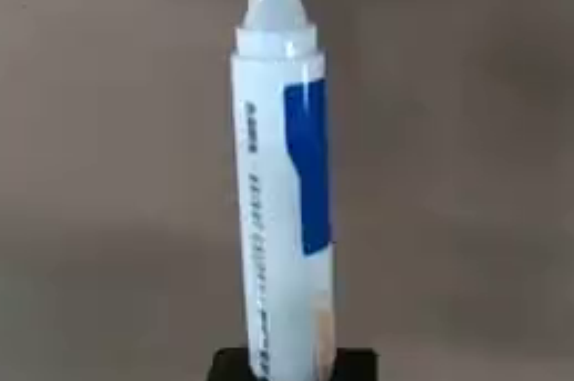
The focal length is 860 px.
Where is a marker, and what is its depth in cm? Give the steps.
Pixel: (280, 65)
Edge pixels: (242, 249), (331, 246)
Apparent size = √((331 − 242)² + (249 − 246)²) = 89 px
True size ≈ 1.4 cm
Depth = focal length × true size ÷ apparent size = 860 × 1.4 ÷ 89 = 13.5 cm
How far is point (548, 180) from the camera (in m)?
0.178
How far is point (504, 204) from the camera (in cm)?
18.2
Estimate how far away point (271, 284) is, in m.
0.131
